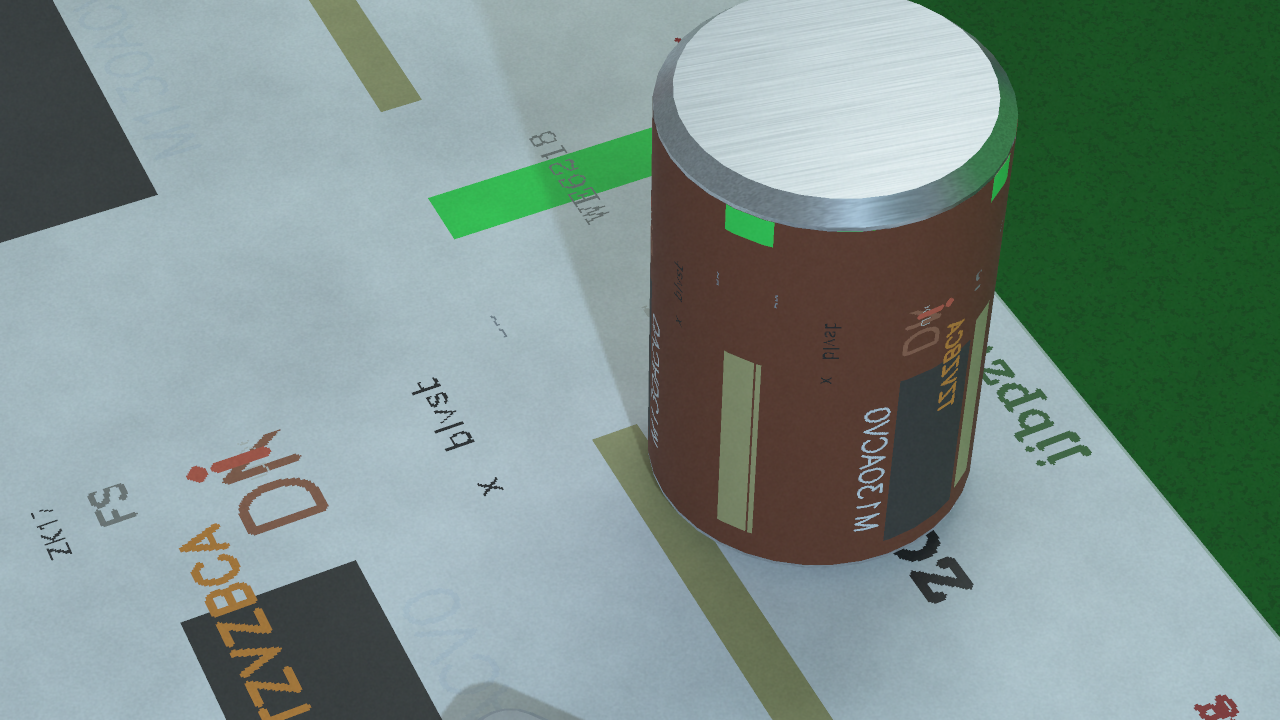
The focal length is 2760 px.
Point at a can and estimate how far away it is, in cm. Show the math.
Position in the image: (823, 273)
Edges: (650, 280), (995, 285)
Size in the image = sqrt((995 - 650)^2 + (285 - 280)^2) = 345 px
True size: about 7.2 cm
Distance = focal length * true size / size in the image = 2760 * 7.2 / 345 = 57.6 cm
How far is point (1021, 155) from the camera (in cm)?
206.7
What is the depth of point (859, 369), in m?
0.563
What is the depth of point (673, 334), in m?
0.582
